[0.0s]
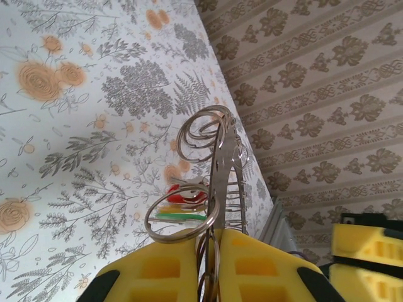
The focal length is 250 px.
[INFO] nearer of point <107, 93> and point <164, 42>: Point <107, 93>.
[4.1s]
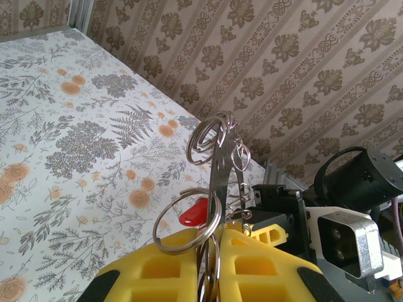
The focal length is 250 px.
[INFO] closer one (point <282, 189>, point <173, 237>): Point <173, 237>.
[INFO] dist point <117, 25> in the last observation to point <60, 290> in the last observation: 690 millimeters.
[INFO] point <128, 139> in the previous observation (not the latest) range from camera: 348 millimeters.
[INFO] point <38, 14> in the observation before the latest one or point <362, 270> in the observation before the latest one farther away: Point <38, 14> in the observation before the latest one.
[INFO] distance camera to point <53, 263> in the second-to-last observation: 234 millimeters.
